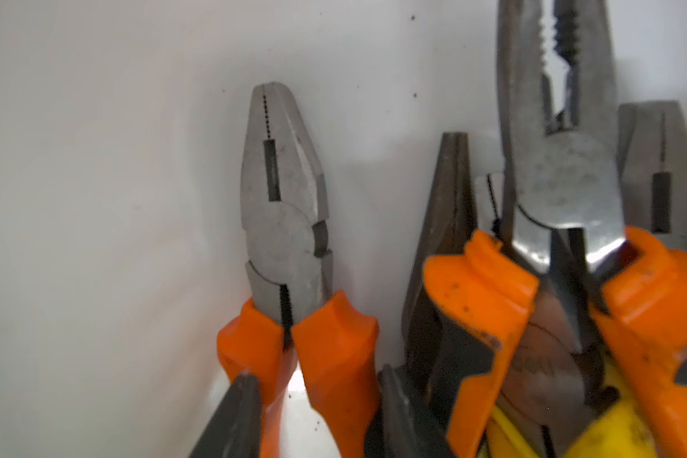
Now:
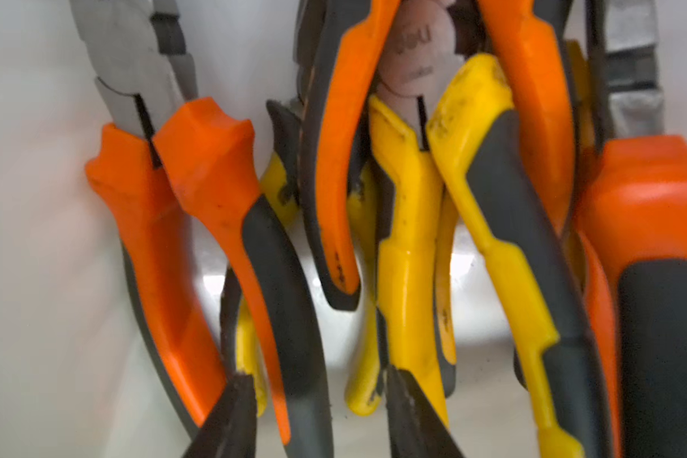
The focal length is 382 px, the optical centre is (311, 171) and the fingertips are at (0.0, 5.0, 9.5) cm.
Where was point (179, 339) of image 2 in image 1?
out of view
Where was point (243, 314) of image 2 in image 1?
out of view
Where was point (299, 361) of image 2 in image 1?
out of view
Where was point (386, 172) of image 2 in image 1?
out of view
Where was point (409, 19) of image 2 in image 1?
[527, 344]
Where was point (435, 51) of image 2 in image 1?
[560, 389]
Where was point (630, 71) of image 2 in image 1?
out of view
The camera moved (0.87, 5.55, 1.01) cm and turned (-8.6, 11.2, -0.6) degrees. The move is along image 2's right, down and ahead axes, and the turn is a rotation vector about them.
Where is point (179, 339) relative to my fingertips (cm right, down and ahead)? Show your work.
Same point in image 1: out of view, so can't triangulate
Estimated depth ≈ 11.2 cm
Right of the camera ≈ -3.9 cm
Down from the camera ≈ 4.6 cm
Offset = (right, down, depth) - fingertips = (-3.9, 4.6, 11.2) - (0.0, 5.0, 9.5) = (-3.9, -0.4, 1.7) cm
Would closing now pinch that exact spot? no
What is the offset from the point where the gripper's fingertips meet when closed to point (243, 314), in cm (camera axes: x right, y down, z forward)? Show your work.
Same point in image 1: out of view, so can't triangulate
Estimated depth ≈ 11.0 cm
Right of the camera ≈ -2.0 cm
Down from the camera ≈ 3.9 cm
Offset = (right, down, depth) - fingertips = (-2.0, 3.9, 11.0) - (0.0, 5.0, 9.5) = (-2.0, -1.1, 1.5) cm
Would closing now pinch that exact spot? no
